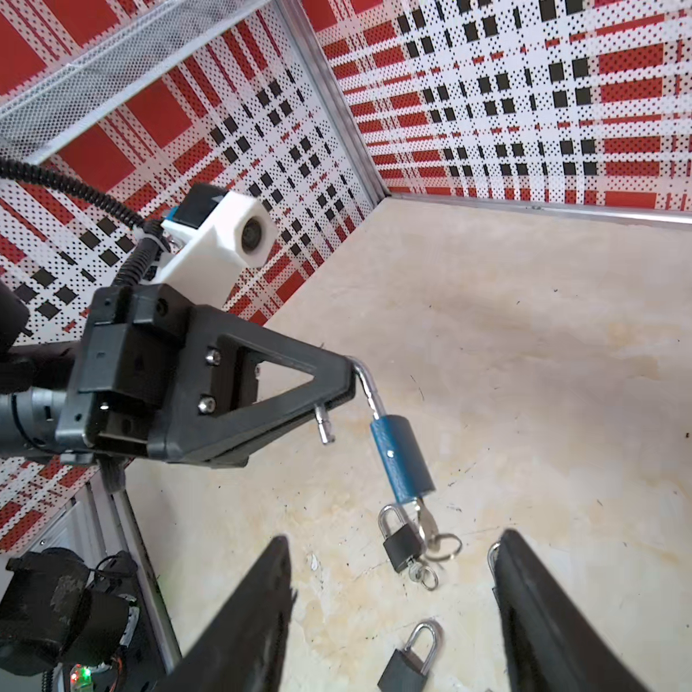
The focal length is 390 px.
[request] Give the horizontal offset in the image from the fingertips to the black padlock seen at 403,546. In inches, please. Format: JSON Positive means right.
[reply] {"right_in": 0.6}
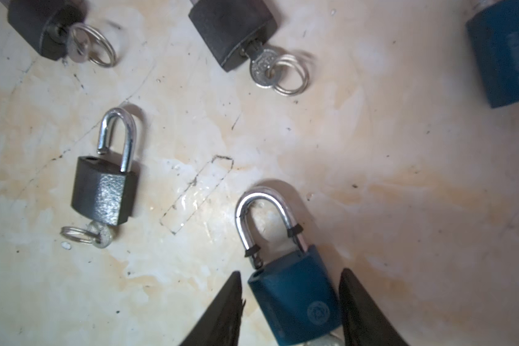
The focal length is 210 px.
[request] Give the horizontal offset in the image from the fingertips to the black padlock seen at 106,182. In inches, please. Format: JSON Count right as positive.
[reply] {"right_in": -3.8}
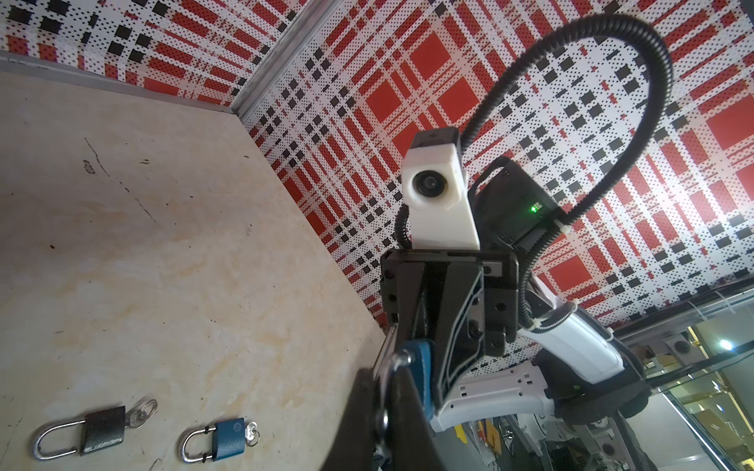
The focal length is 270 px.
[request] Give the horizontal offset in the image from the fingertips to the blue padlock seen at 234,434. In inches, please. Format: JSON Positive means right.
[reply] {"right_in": -7.3}
